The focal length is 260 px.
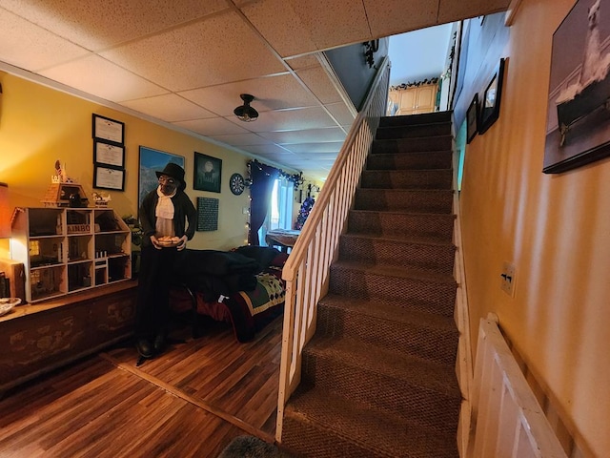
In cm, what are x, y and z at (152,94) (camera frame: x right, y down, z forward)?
(-131, -115, 222)

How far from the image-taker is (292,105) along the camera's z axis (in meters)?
2.38

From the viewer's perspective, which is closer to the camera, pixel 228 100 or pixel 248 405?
pixel 248 405

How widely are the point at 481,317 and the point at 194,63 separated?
87.0 inches

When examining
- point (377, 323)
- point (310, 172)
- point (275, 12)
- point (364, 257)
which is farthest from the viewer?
point (310, 172)

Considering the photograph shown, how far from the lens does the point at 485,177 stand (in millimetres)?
1317

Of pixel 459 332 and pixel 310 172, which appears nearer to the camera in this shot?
pixel 459 332

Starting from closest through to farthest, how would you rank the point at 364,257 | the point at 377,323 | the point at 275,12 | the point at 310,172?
1. the point at 275,12
2. the point at 377,323
3. the point at 364,257
4. the point at 310,172

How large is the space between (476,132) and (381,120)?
1.98 m

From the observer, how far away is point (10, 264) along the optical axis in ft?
5.87

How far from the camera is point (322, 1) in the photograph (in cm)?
121

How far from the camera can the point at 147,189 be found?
112 inches

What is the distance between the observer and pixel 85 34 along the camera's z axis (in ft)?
4.71

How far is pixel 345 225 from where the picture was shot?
220 centimetres

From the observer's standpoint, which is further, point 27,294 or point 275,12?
point 27,294

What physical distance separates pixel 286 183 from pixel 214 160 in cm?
219

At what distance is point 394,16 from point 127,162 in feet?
8.73

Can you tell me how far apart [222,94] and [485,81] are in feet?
6.20

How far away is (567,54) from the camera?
2.02 feet

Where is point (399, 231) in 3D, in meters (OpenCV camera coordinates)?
(0.77, 0.02, 2.10)

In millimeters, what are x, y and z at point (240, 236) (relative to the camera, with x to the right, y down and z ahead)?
(-1077, 120, 4320)

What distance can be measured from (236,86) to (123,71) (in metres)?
0.78

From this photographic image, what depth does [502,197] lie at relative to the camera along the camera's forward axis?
1.05 m
